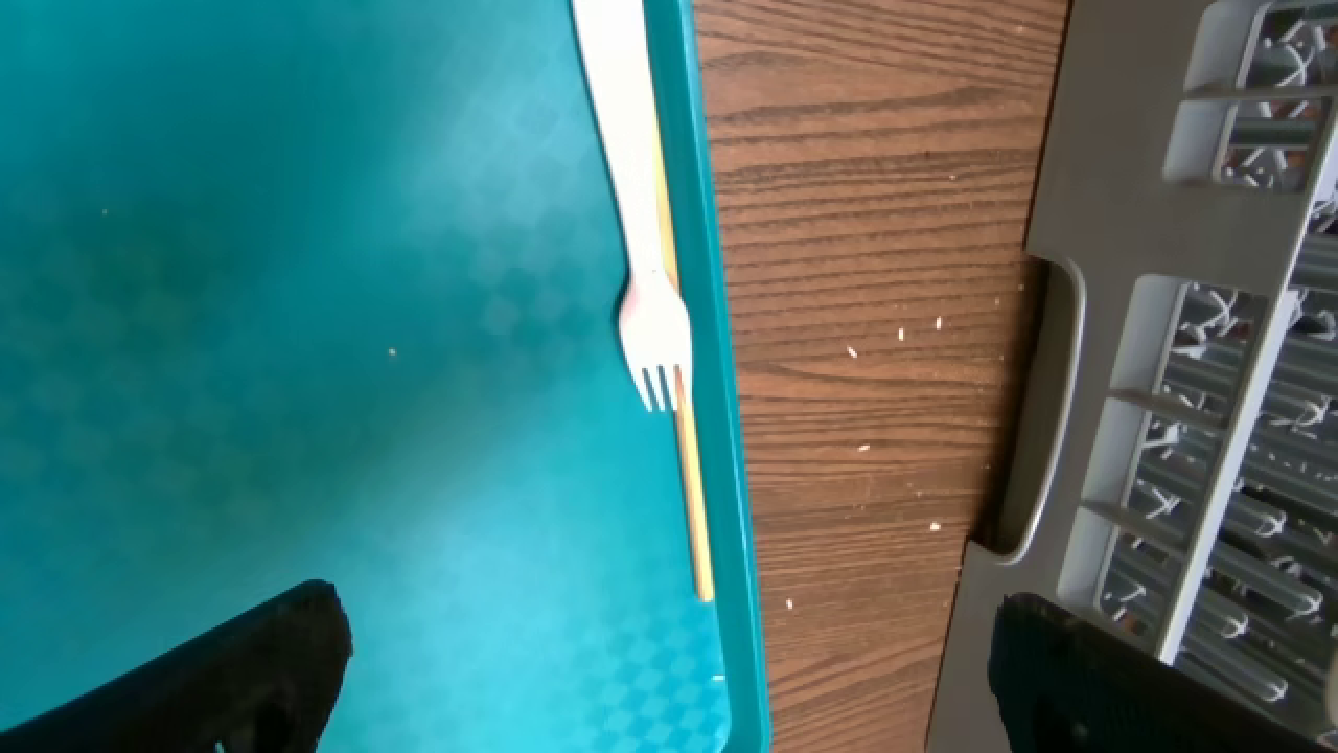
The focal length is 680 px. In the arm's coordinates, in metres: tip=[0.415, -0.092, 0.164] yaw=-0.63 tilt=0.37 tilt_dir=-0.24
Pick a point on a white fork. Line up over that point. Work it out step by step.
White fork: at (630, 147)
Going straight down, the gripper lands at: (515, 333)
Offset right in the picture: about 0.041 m
Offset up in the picture: about 0.064 m
Picture right, in the arm's axes = (cos(yaw), sin(yaw)) = (cos(-0.63), sin(-0.63)) = (0.808, -0.589)
Picture up, in the arm's axes = (-sin(yaw), cos(yaw)) = (0.589, 0.808)
Move = offset right * picture right + offset up * picture up = 0.041 * (0.808, -0.589) + 0.064 * (0.589, 0.808) = (0.071, 0.028) m
New position = tip + move = (0.415, -0.092) + (0.071, 0.028) = (0.486, -0.064) m
Length of the move = sqrt(0.071^2 + 0.028^2) = 0.076 m
Lined up before moving (within 0.02 m)? 0.076 >= 0.02, so no
